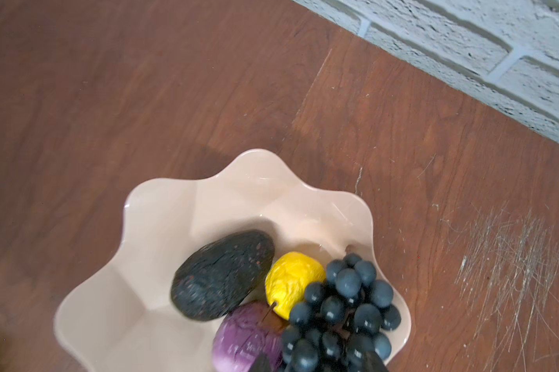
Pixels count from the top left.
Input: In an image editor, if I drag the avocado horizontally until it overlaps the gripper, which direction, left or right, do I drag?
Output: right
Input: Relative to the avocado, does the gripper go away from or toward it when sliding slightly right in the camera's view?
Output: away from
